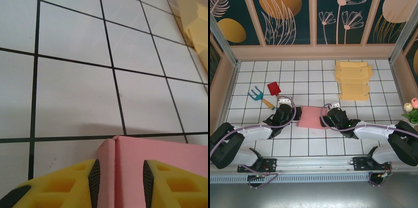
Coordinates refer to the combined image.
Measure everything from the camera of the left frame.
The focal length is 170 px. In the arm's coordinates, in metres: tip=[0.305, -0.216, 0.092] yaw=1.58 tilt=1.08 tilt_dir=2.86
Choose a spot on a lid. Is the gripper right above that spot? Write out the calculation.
Lid: pixel (167, 156)
Where the gripper would land: (77, 183)
Offset right in the image ≈ 0.072 m
Offset up in the image ≈ 0.024 m
Image right, in the arm's axes = (cos(yaw), sin(yaw)) = (cos(1.58), sin(1.58)) = (-0.009, 1.000)
Image up, in the arm's axes = (-sin(yaw), cos(yaw)) = (-1.000, -0.009)
Move = offset right * image right + offset up * image up = 0.072 * (-0.009, 1.000) + 0.024 * (-1.000, -0.009) = (-0.025, 0.072) m
New position = tip + move = (0.305, -0.216) + (-0.025, 0.072) = (0.280, -0.144) m
Length of the move = sqrt((-0.025)^2 + 0.072^2) = 0.076 m
Lined up (within 0.02 m)? 0.076 >= 0.02, so no
